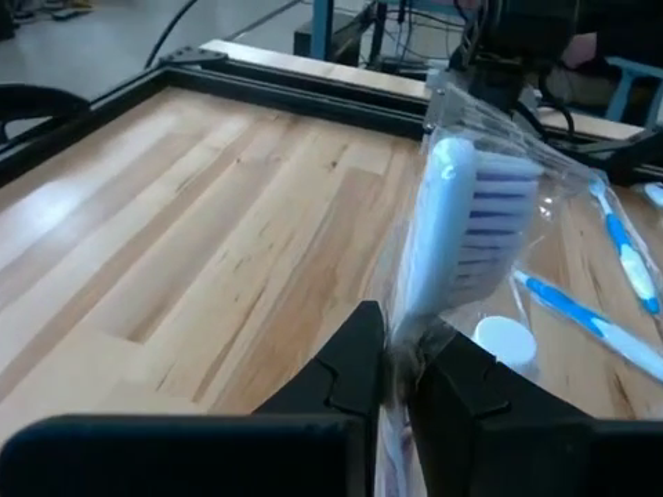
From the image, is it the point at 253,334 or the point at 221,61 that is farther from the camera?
the point at 221,61

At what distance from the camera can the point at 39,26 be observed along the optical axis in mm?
3152

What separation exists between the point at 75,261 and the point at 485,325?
0.891ft

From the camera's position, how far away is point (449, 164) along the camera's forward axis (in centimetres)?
7.0

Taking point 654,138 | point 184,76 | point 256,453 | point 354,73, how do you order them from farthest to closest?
point 354,73, point 184,76, point 654,138, point 256,453

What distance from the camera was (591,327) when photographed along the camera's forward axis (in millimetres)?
288

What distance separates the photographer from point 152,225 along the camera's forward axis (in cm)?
34.1

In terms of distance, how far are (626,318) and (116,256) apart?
35.8 cm

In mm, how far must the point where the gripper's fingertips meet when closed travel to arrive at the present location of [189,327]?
192

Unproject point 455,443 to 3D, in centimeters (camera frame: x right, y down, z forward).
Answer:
(1.8, 2.9, 6.5)

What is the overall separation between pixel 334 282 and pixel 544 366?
0.144 meters

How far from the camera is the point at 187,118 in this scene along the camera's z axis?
18.86 inches

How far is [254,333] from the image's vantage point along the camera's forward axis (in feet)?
0.891

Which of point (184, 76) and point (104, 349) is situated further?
point (184, 76)

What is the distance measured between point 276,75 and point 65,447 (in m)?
0.572

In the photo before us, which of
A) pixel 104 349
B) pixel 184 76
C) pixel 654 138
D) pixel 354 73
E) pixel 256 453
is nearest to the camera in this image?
pixel 256 453

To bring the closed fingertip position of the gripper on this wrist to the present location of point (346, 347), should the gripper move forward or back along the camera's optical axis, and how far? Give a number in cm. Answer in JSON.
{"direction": "back", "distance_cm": 3.0}

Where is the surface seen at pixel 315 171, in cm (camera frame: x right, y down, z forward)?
(-1.4, -7.1, 41.7)

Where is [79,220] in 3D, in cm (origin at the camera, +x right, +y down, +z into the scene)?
(-18.8, -2.1, 34.0)

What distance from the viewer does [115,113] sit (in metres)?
0.462

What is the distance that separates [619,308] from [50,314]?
0.377m

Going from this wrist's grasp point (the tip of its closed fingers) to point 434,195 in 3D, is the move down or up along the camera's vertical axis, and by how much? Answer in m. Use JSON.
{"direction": "up", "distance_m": 0.029}

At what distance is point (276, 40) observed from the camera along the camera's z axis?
3.295 m

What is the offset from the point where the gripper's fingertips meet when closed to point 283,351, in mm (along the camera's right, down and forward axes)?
(-42, 40, 154)

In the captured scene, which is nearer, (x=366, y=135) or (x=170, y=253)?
(x=170, y=253)

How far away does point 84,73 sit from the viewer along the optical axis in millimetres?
2614

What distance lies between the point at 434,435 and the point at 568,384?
0.226m
